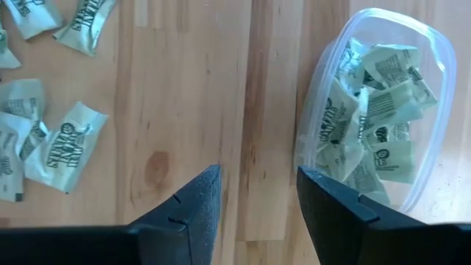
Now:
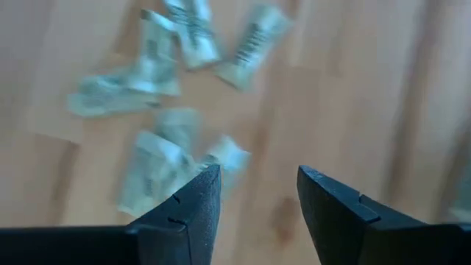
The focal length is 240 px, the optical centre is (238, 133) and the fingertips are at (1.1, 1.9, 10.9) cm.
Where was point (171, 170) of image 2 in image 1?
[25, 144]
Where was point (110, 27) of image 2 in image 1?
out of view
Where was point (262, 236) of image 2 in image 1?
[139, 191]
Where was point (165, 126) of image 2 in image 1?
[9, 100]
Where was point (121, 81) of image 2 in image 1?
out of view
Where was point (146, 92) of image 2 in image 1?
out of view
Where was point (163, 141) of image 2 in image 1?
[10, 116]
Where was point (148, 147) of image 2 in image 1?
out of view
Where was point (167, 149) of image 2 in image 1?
[16, 124]
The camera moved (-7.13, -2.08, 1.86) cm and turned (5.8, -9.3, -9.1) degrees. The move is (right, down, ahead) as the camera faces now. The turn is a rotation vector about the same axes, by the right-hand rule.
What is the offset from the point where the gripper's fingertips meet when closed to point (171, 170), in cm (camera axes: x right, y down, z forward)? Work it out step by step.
In image 1: (25, 144)
Lens distortion: small
Without the rotation = (25, 144) rotated by (-5.8, 9.3, 9.1) degrees = (85, 138)
Disparity in x = 85 - 171 = -86 px
Pixels from centre = 85 - 238 = -153 px
Depth = (focal length * move right - pixels from centre * move ahead) / disparity = (240 * (-7.13) - (-153) * 1.86) / (-86) = (-1711.2 - (-284.58)) / (-86) = -1426.62 / (-86) = 16.6 cm
Right of the camera = (x - centre x) * depth / focal length = (171 - 238) * 16.6 / 240 = -4.6 cm
Down from the camera = (y - centre y) * depth / focal length = (170 - 133) * 16.6 / 240 = 2.6 cm
Offset = (right, down, depth) - fingertips = (-4.6, 2.6, 16.6) - (1.1, 1.9, 10.9) = (-5.7, 0.7, 5.7) cm
If I closed now, would that point be between the fingertips? no
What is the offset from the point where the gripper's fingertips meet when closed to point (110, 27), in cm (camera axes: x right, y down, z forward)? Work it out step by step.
In image 1: out of view, so can't triangulate
Depth by eye ≈ 17.2 cm
Right of the camera ≈ -9.3 cm
Down from the camera ≈ -7.7 cm
Offset = (right, down, depth) - fingertips = (-9.3, -7.7, 17.2) - (1.1, 1.9, 10.9) = (-10.4, -9.6, 6.3) cm
If I closed now, would that point be between the fingertips? no
